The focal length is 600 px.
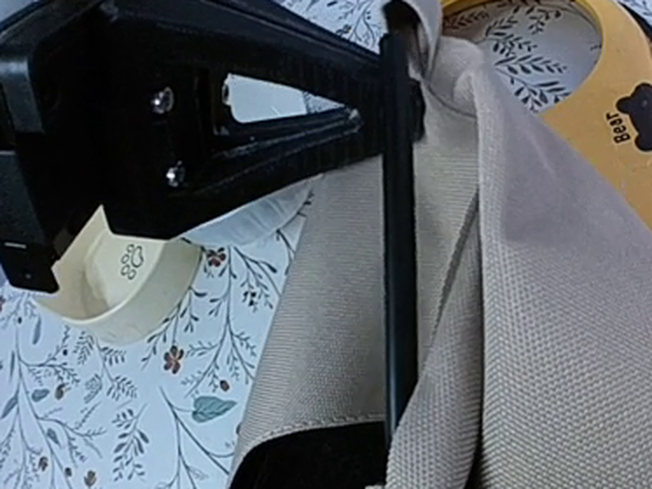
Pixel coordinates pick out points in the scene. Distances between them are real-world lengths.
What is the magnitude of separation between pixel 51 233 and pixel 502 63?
331mm

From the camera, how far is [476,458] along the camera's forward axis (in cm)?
8.7

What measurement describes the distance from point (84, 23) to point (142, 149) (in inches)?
1.35

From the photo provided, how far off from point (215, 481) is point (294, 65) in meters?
0.27

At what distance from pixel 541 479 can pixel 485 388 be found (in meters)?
0.02

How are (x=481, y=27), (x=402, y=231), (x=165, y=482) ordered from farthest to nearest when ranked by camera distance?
1. (x=481, y=27)
2. (x=165, y=482)
3. (x=402, y=231)

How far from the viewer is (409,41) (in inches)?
5.66

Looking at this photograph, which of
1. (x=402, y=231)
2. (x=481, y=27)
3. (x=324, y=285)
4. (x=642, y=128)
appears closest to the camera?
(x=402, y=231)

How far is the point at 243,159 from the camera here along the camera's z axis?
0.16 m

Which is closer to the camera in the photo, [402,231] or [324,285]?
[402,231]

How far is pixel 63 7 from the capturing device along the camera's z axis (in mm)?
125

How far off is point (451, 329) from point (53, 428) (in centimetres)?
40.1

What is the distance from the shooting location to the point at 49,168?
128 millimetres

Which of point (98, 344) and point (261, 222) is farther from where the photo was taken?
point (98, 344)

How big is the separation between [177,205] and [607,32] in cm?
27.2

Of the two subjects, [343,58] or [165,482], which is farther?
[165,482]

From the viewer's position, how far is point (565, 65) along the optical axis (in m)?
0.36

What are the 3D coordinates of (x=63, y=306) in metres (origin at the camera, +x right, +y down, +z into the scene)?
(-0.194, 0.044, 0.412)

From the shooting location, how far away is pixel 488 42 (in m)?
0.40

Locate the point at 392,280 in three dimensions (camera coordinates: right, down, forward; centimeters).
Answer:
(1.2, 0.6, 10.6)

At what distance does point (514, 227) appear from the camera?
0.322ft

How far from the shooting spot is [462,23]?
41.8cm

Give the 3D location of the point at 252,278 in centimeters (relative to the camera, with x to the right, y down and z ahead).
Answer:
(-4.8, 2.2, 38.5)
